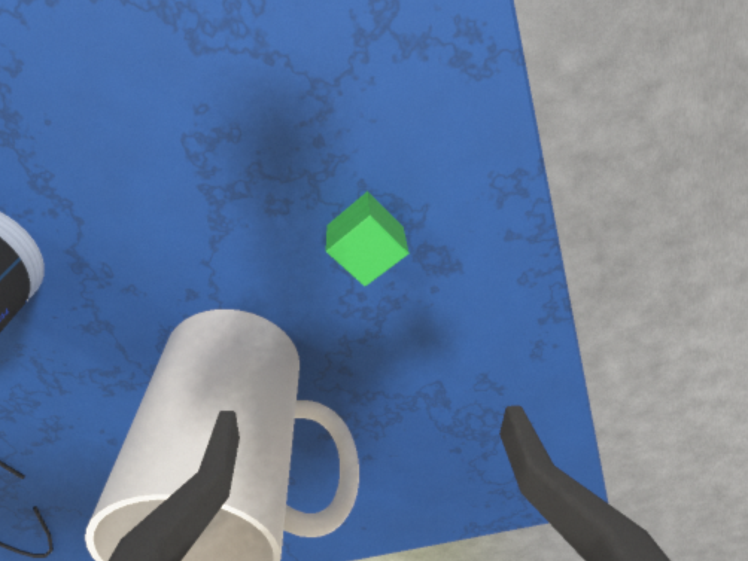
With respect to the gripper tips, the lateral displacement of the mug at pixel column 179, row 432 is 0.074 m to the left.
For alignment with the surface at column 222, row 249, the direction of travel is left.
Moving straight along its axis, the tool tip reaches the level of the mug at pixel column 179, row 432 after 0.051 m.
The fingertips would draw level with the cube at pixel column 365, row 240 after a forward move of 0.107 m.
I need to move sideways to line up with the surface at column 522, row 503, and the move is 0.134 m to the right.
Aligning the TCP with the surface at column 553, row 320 requires a shift to the right.
The forward distance from the fingertips along the gripper's axis to the surface at column 553, row 320 is 0.132 m.
